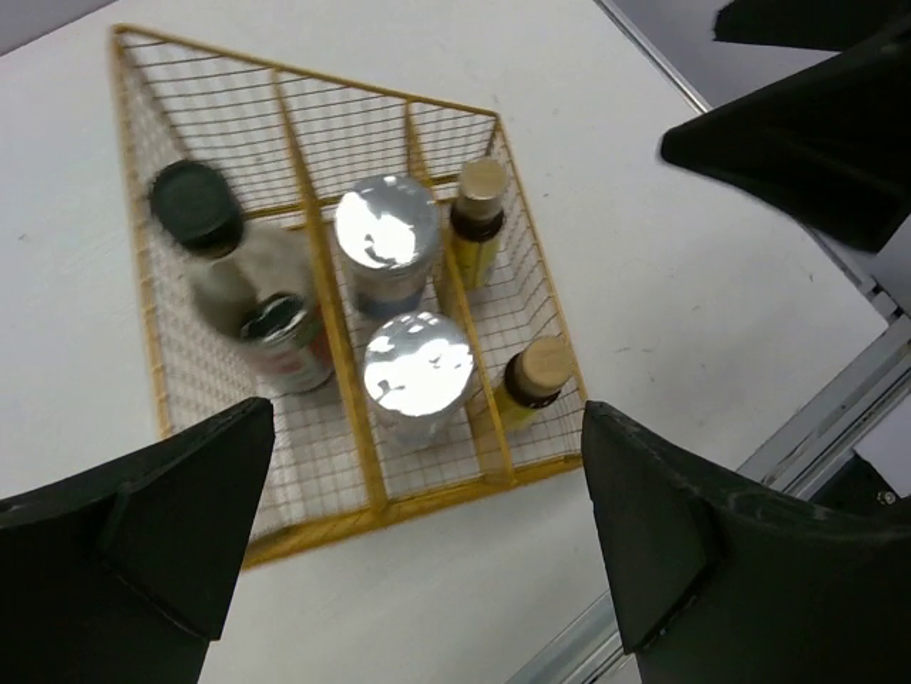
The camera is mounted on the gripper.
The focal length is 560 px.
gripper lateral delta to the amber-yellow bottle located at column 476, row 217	1 inch right
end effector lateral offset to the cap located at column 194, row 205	3 inches left
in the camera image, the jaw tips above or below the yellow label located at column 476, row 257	below
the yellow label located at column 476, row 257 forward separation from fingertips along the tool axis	8 inches
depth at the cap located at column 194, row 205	8 inches
